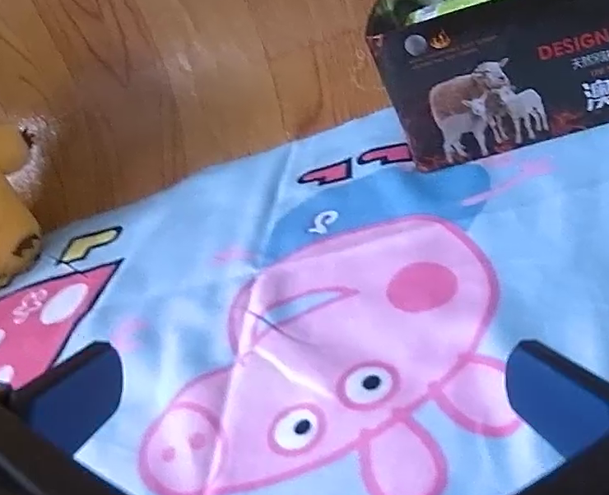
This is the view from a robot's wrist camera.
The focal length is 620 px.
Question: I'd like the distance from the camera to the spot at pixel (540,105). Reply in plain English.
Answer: Somewhere near 0.298 m.

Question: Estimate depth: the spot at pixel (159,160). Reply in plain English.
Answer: Somewhere near 0.496 m.

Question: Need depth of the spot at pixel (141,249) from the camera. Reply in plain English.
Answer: Looks like 0.401 m.

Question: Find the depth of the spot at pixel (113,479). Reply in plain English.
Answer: Depth: 0.239 m.

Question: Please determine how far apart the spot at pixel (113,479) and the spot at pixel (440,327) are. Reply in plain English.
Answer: About 0.151 m.

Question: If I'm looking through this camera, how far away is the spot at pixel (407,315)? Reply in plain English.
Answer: It's roughly 0.249 m from the lens.

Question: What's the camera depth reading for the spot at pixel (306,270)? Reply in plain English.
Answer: About 0.305 m.

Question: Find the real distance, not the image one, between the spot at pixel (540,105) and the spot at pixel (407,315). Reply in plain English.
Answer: About 0.139 m, straight-line.

